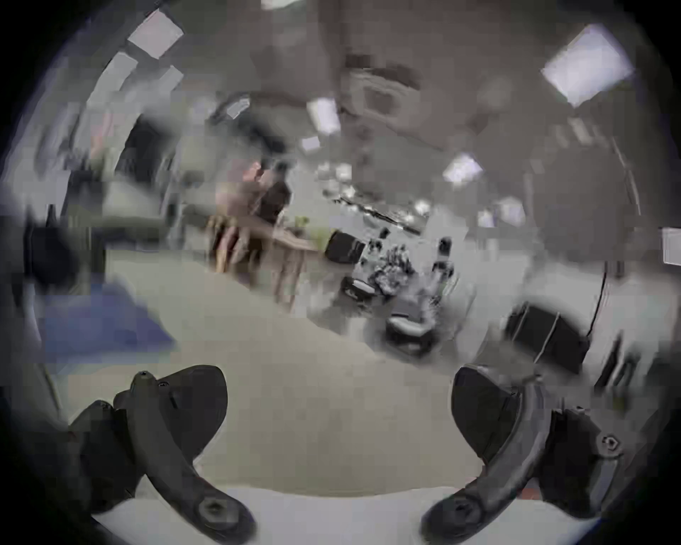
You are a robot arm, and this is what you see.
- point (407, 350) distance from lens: 2.23 metres
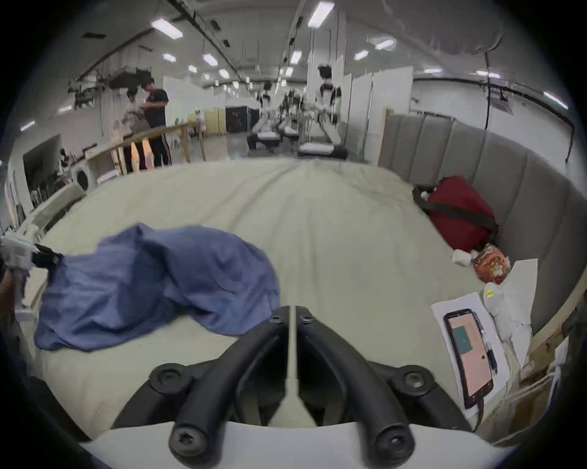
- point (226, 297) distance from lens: 0.21 metres
